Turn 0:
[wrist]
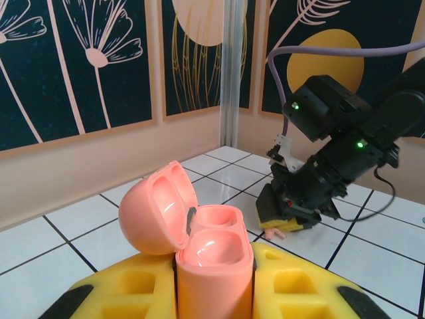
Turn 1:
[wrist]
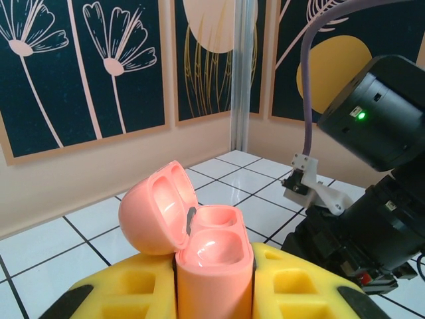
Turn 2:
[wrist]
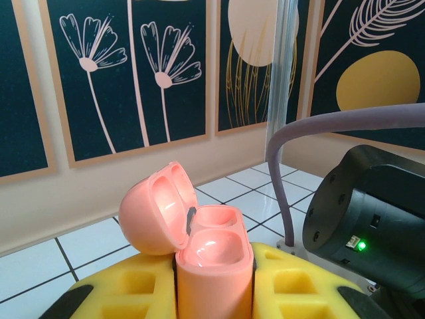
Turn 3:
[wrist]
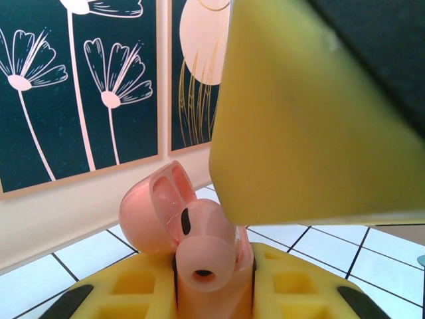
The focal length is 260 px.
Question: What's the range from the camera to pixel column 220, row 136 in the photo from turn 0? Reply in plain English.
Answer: The distance between the lens and pixel column 220, row 136 in the photo from turn 0 is 82.7 cm.

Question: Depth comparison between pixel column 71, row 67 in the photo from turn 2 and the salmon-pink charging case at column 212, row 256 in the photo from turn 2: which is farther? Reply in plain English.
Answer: Of pixel column 71, row 67 in the photo from turn 2 and the salmon-pink charging case at column 212, row 256 in the photo from turn 2, the one farther from the camera is pixel column 71, row 67 in the photo from turn 2.

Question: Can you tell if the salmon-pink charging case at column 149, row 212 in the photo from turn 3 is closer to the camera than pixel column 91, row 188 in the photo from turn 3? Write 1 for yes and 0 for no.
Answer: 1

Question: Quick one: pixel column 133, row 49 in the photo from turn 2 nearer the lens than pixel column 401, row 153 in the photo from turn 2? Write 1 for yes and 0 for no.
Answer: 1

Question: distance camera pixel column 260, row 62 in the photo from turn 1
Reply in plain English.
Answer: Pixel column 260, row 62 in the photo from turn 1 has a depth from the camera of 73.6 cm.

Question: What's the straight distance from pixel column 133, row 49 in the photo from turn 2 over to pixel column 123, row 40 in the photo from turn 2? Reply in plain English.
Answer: The distance from pixel column 133, row 49 in the photo from turn 2 to pixel column 123, row 40 in the photo from turn 2 is 2.4 cm.

